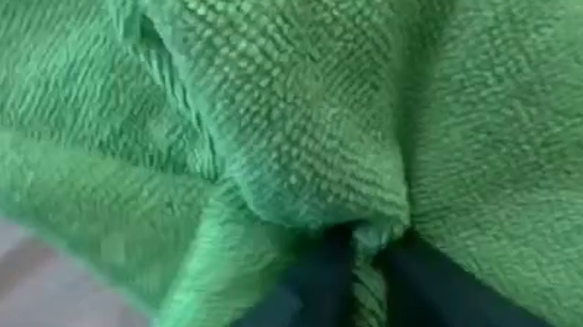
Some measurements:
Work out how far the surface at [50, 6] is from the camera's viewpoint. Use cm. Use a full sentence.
The surface at [50, 6] has a depth from the camera of 11.6 cm.
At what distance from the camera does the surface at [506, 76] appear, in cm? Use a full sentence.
Seen from the camera, the surface at [506, 76] lies at a depth of 9.6 cm.
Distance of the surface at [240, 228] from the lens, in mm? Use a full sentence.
From the lens, the surface at [240, 228] is about 101 mm away.
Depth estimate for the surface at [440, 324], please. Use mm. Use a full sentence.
The surface at [440, 324] has a depth from the camera of 65 mm.
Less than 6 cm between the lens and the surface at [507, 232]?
Nope.
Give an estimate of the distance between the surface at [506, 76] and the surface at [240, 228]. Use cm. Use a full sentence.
The surface at [506, 76] and the surface at [240, 228] are 6.4 cm apart.
